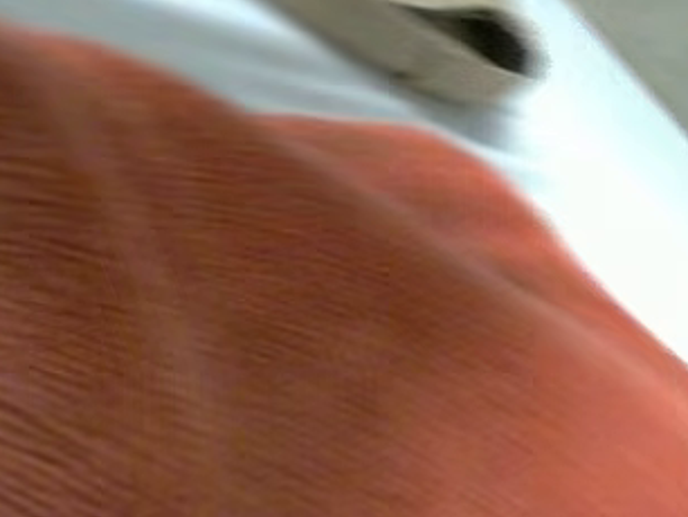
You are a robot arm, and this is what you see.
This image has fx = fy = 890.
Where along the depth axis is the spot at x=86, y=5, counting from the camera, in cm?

Approximately 31.9 centimeters.

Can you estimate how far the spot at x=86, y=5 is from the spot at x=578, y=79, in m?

It's about 0.398 meters.

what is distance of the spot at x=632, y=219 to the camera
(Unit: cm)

Roughly 47.0 centimeters from the viewpoint.

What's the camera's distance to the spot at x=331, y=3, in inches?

About 15.0 inches from the camera.

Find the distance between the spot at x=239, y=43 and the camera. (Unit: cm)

Approximately 35.8 centimeters.

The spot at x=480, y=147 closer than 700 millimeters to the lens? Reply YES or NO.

YES

